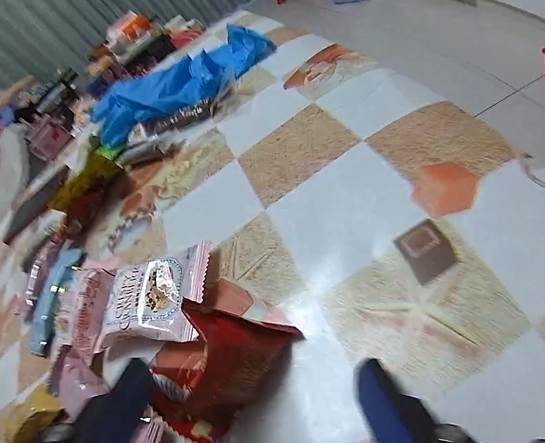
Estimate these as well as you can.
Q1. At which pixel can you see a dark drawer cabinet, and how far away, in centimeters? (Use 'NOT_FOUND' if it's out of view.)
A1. NOT_FOUND

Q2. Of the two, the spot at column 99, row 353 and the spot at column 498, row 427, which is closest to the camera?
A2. The spot at column 498, row 427 sits closer.

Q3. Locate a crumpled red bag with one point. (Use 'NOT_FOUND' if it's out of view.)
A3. column 225, row 366

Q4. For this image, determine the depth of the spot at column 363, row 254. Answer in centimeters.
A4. It's roughly 14.6 centimetres from the lens.

